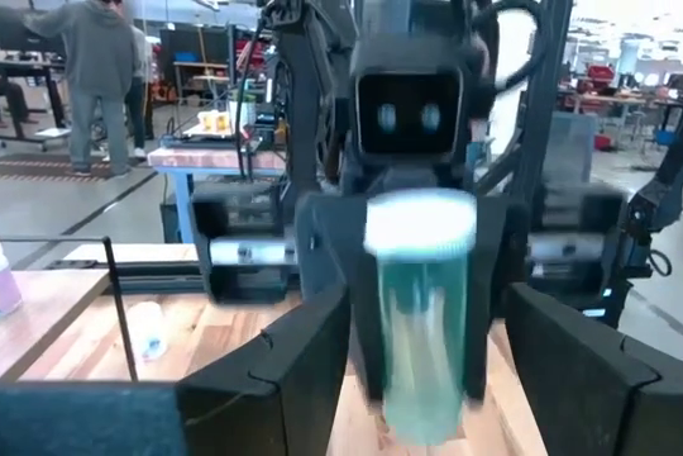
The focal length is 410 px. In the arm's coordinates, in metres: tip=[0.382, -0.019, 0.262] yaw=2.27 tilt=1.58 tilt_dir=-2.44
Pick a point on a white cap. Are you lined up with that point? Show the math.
White cap: at (423, 221)
Spot straight below the gripper: (436, 302)
Offset right in the image ~ -0.005 m
Offset up in the image ~ 0.005 m
Image right, in the arm's axes = (cos(yaw), sin(yaw)) = (cos(2.27), sin(2.27)) = (-0.644, 0.765)
Image up, in the arm's axes = (-sin(yaw), cos(yaw)) = (-0.765, -0.644)
Move = offset right * image right + offset up * image up = -0.005 * (-0.644, 0.765) + 0.005 * (-0.765, -0.644) = (-0.001, -0.007) m
Target = tip + move = (0.382, -0.019) + (-0.001, -0.007) = (0.381, -0.026) m
Distance to move = sqrt((-0.001)**2 + (-0.007)**2) = 0.007 m
Lined up (within 0.02 m)? 0.007 < 0.02, so yes
